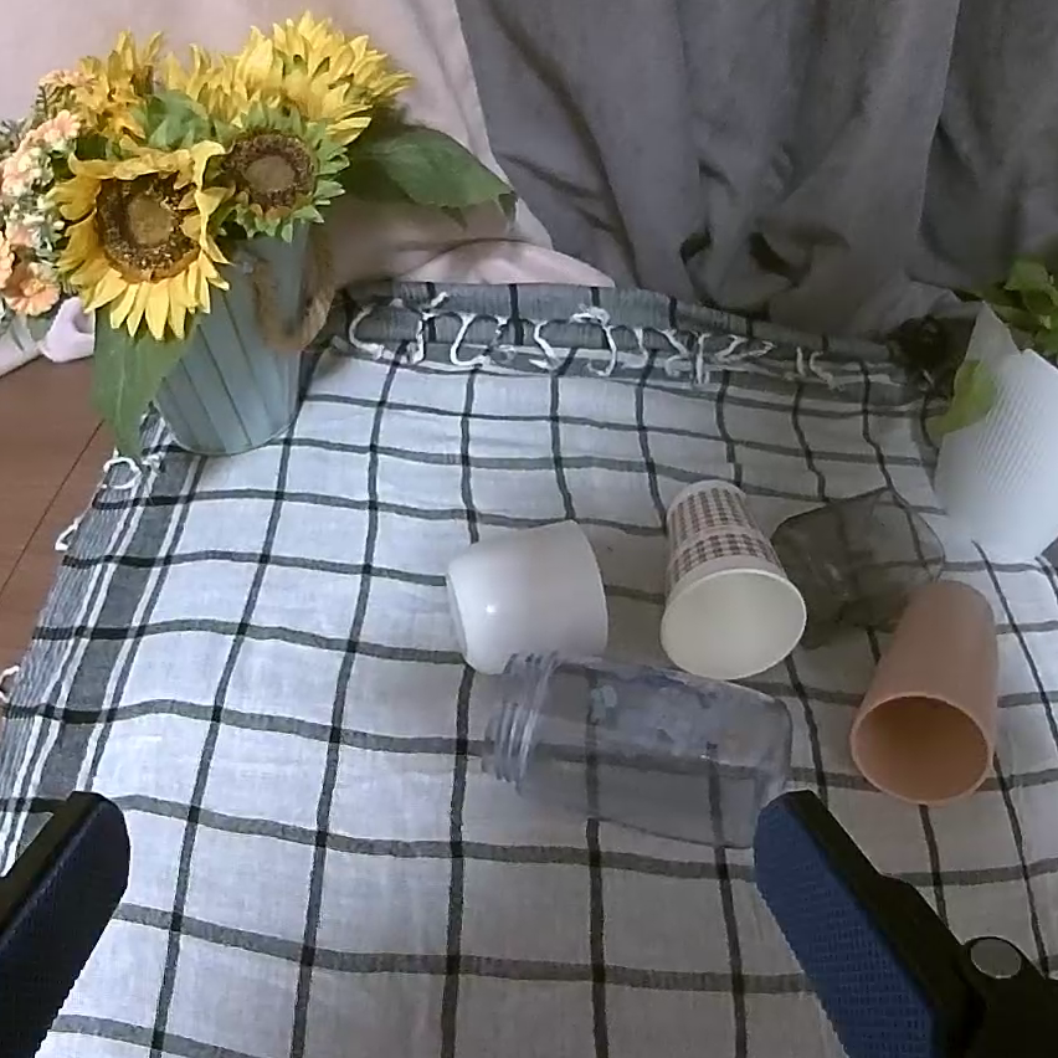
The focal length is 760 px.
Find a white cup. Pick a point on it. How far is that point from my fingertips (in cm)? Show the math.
Where the fingertips would meet: pixel (439, 780), depth ≈ 13.1 cm
White cup: pixel (528, 586), depth ≈ 34.4 cm
Ahead = object depth − fingertip depth = 34.4 − 13.1 = 21.3 cm
Right of the fingertips ≈ 4.0 cm
Down from the fingertips ≈ -3.2 cm
Straight-line distance = √(ahead² + right² + down²) = √(21.3² + 4.0² + (-3.2)²) = 21.9 cm
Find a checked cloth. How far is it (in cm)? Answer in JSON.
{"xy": [397, 1041], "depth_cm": 26.4}
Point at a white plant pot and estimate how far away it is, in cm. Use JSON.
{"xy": [1018, 474], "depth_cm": 38.8}
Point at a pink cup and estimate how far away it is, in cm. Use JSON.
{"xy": [922, 738], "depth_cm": 33.1}
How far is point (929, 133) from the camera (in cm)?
35.6
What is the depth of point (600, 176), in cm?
51.1
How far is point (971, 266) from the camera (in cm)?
49.0
